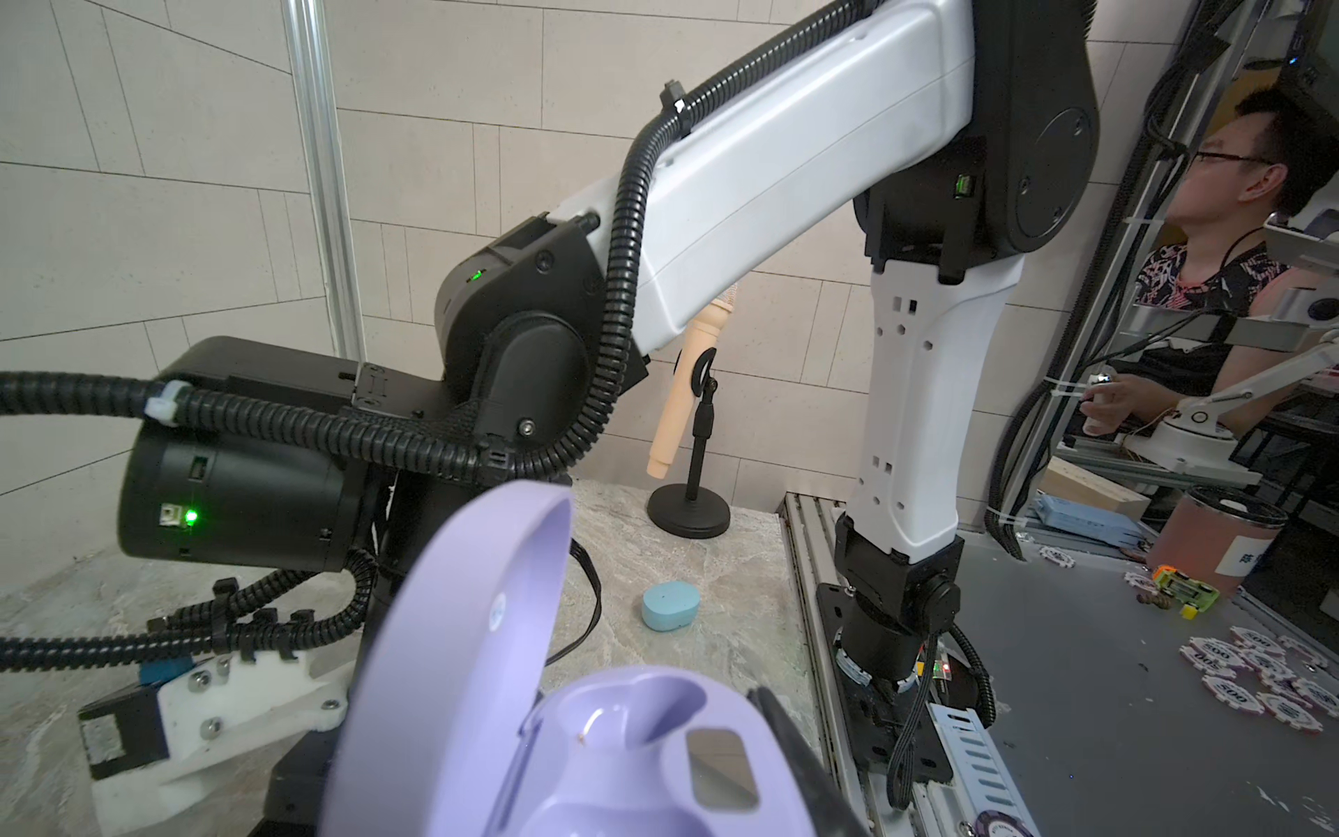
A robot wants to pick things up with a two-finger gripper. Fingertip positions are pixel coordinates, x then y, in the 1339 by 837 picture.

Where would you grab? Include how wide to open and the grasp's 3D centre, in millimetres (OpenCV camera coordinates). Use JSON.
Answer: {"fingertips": [[628, 615], [711, 621]], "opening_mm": 83, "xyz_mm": [24, 161, 465]}

